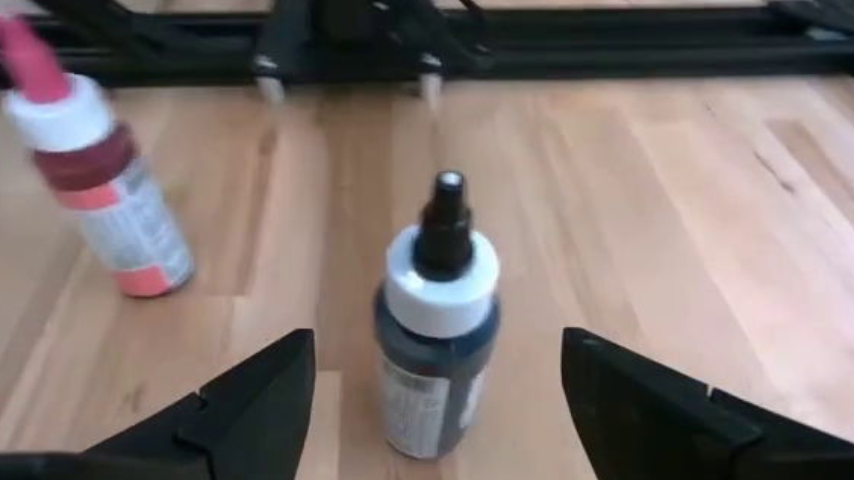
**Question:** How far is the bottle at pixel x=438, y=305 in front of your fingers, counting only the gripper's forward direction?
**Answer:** The bottle at pixel x=438, y=305 is 0.6 cm ahead.

